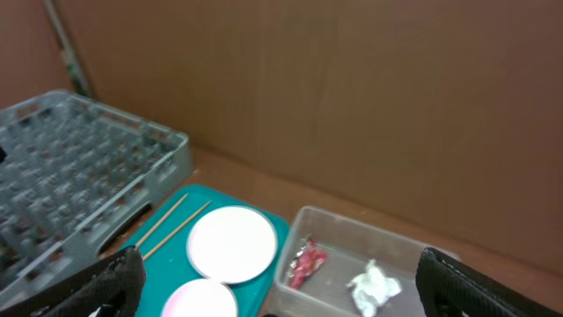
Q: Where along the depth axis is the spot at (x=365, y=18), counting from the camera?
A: 503 mm
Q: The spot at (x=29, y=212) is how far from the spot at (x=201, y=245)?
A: 382 mm
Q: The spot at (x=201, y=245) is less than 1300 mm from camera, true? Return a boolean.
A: true
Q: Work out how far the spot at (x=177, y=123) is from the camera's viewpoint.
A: 862 mm
